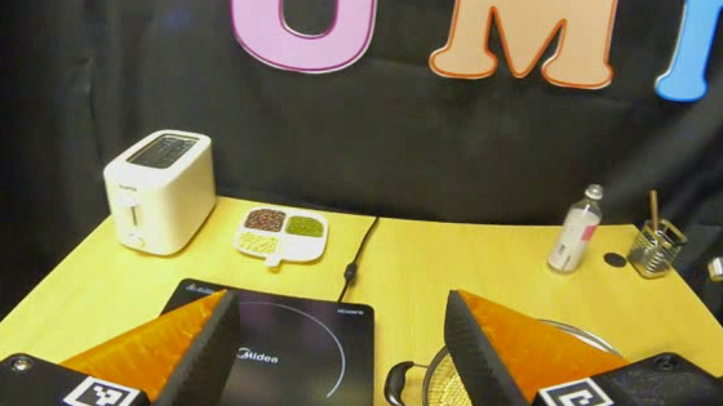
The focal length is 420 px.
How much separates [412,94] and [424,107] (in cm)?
3.3

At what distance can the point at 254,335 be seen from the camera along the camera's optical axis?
1.522ft

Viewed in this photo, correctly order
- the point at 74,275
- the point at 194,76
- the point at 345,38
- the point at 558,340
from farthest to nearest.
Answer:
the point at 194,76 > the point at 345,38 > the point at 74,275 > the point at 558,340

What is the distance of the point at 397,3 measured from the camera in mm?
568

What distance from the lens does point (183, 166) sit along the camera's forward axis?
609 millimetres

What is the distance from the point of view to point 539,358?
105 millimetres

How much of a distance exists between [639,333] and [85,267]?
0.86 meters

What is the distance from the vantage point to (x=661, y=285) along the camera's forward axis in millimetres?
613

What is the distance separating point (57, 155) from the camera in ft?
2.21

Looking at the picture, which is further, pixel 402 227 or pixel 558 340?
pixel 402 227

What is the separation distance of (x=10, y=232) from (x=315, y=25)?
29.30 inches

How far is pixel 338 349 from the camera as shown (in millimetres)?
463

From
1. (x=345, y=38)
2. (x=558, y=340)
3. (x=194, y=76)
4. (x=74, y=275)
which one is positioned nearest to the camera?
(x=558, y=340)

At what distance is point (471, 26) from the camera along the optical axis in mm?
569

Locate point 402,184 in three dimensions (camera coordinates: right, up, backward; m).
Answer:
(0.077, 0.038, -0.785)

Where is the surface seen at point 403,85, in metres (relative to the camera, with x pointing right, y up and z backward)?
(0.071, 0.219, -0.654)

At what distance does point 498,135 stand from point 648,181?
1.207ft

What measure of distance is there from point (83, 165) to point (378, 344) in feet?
2.30

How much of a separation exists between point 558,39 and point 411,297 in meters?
0.52

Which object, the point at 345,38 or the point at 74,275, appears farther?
the point at 345,38

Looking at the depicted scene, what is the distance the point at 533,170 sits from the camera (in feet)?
2.38

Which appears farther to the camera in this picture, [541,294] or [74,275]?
[541,294]

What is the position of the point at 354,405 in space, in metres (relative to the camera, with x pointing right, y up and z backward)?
(-0.005, -0.248, -0.391)
